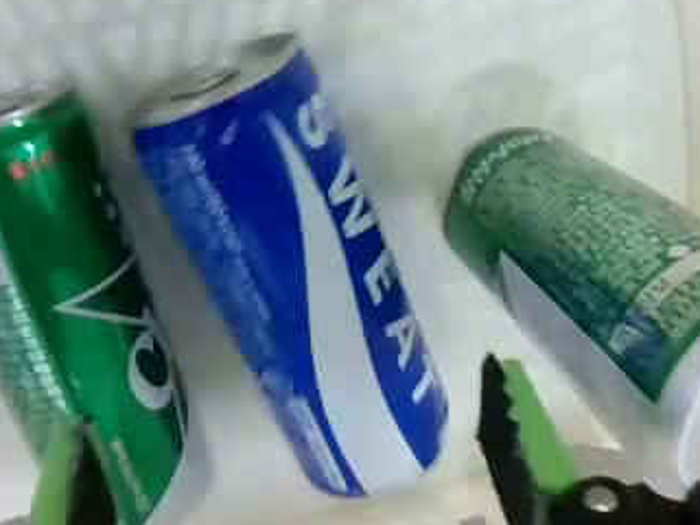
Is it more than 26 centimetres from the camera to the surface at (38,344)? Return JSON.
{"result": false}
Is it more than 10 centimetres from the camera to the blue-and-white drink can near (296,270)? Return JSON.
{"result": true}
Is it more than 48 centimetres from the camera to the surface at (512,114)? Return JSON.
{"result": false}
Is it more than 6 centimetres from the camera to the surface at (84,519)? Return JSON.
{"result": true}
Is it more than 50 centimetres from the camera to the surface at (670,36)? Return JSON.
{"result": false}
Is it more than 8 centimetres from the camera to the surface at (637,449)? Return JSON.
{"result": true}
